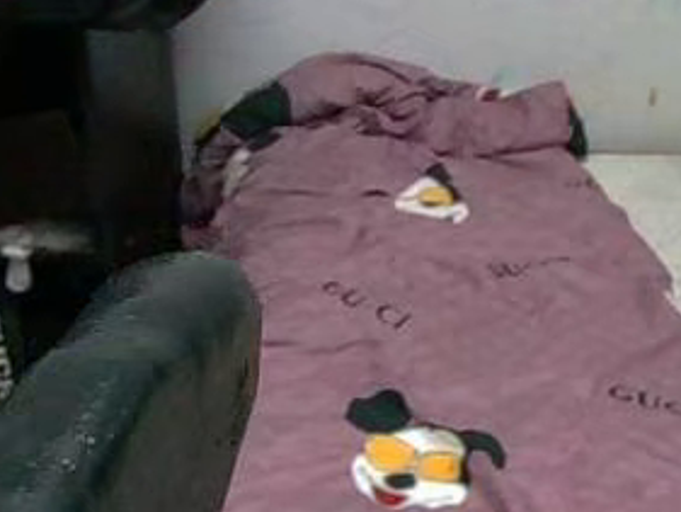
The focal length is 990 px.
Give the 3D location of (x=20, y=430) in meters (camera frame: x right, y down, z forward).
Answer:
(-0.021, 0.012, 0.070)

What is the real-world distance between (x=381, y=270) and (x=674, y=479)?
384 mm

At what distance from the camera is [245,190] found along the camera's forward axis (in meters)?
1.190

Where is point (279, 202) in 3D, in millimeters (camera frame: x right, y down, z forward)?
(-64, -60, 1132)

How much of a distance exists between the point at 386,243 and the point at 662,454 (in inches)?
15.78

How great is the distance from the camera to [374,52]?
53.94 inches

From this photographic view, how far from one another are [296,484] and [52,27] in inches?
20.29

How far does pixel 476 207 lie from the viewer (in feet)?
3.607

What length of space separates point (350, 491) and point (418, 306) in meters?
0.259

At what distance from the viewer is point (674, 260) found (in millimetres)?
1066

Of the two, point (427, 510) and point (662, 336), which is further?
point (662, 336)

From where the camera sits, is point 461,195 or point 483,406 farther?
point 461,195

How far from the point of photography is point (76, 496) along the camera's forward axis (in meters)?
0.066

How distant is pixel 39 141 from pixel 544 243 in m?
0.521

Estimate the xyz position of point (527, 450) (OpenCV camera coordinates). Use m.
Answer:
(0.140, 0.146, 0.725)

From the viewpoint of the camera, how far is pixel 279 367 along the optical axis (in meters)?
0.850

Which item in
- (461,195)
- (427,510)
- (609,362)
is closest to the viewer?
(427,510)

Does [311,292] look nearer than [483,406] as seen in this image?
No

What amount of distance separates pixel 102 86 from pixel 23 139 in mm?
96

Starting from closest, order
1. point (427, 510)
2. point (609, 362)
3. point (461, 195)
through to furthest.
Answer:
point (427, 510), point (609, 362), point (461, 195)

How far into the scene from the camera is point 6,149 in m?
1.047

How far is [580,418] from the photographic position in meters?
0.756

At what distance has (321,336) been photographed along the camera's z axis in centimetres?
88.4
